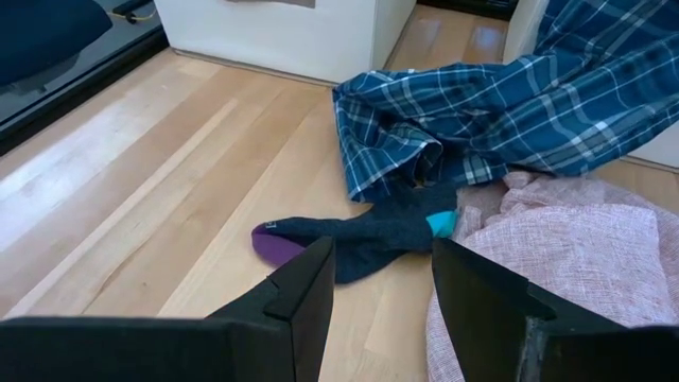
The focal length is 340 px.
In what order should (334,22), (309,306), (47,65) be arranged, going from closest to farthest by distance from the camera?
(309,306) < (334,22) < (47,65)

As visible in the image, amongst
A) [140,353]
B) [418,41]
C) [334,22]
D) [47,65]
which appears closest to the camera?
[140,353]

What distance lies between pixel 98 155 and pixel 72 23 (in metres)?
1.215

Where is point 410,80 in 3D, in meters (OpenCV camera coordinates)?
(0.058, -0.098, 0.293)

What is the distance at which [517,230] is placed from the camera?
224 mm

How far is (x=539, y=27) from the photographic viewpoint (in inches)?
11.73

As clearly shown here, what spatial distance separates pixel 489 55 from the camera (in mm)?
487

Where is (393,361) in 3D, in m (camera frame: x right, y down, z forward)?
(0.033, 0.110, 0.225)

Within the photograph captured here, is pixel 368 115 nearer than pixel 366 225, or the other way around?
pixel 366 225

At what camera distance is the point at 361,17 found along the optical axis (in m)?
0.348

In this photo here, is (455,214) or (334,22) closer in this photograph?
(455,214)

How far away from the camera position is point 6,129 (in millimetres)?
333

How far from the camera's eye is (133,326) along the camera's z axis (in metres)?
0.035

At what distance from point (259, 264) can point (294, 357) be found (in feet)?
0.703

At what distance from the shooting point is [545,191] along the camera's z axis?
0.908ft

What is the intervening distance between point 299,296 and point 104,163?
1.139 feet

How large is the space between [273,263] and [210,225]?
0.067 m

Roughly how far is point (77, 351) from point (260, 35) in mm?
423

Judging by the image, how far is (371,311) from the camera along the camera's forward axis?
24.6cm

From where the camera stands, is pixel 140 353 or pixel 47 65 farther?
pixel 47 65

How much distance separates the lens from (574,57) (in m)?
0.271

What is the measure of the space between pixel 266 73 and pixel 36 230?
0.288 m

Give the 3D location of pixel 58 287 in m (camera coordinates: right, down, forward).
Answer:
(-0.209, 0.068, 0.250)
